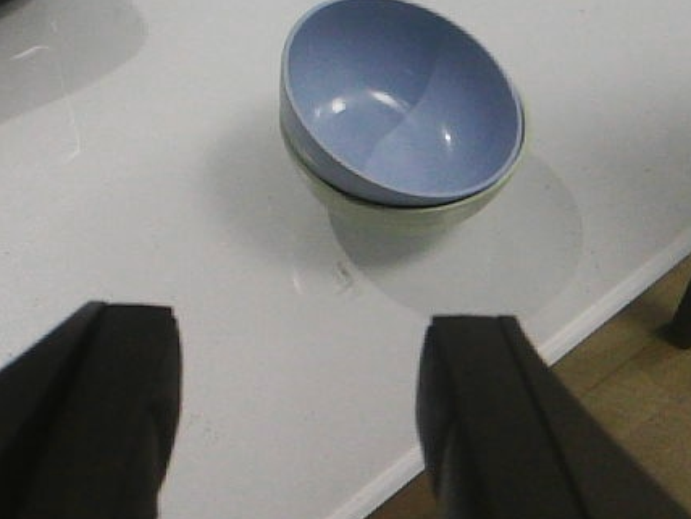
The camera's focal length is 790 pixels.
Check if the spot at pixel (333, 280) is closer to camera than the spot at pixel (37, 518). -> no
Estimate the camera's range to the spot at pixel (580, 151). In cm, please. Just the number. -> 48.8
Say which is nearer to the lens: the spot at pixel (641, 105) or the spot at pixel (297, 335). -> spot at pixel (297, 335)
Of the spot at pixel (184, 508) and the spot at pixel (512, 453), which has the smaller depth? -> spot at pixel (512, 453)
